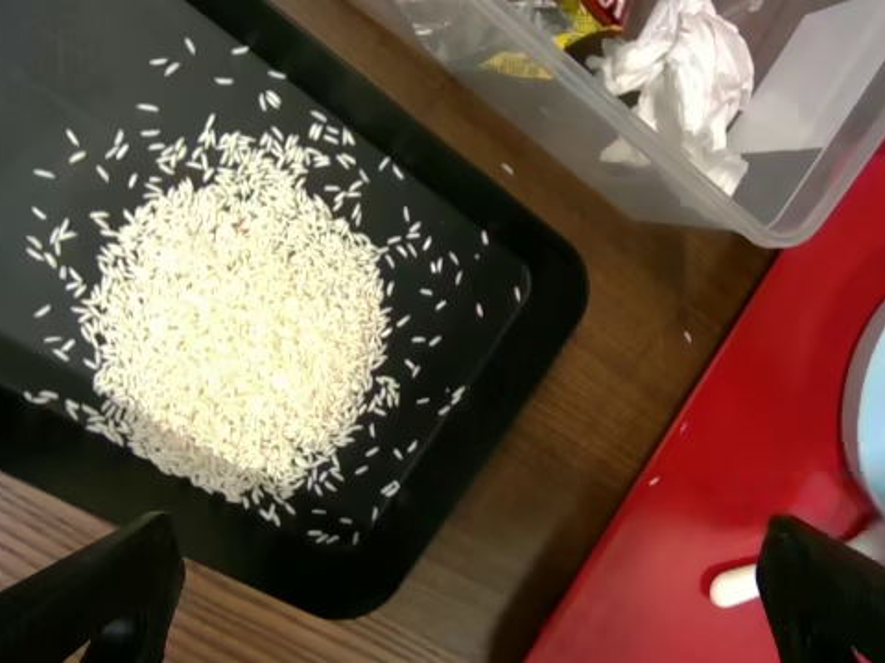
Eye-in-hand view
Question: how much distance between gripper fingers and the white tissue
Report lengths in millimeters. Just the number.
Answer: 215

